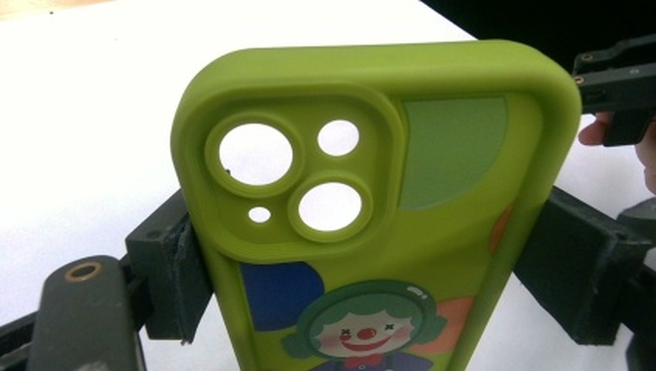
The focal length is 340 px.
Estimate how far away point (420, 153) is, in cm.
6.4
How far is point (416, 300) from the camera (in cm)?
8.8
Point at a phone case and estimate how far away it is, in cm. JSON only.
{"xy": [367, 156], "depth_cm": 6.4}
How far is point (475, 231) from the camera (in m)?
0.077
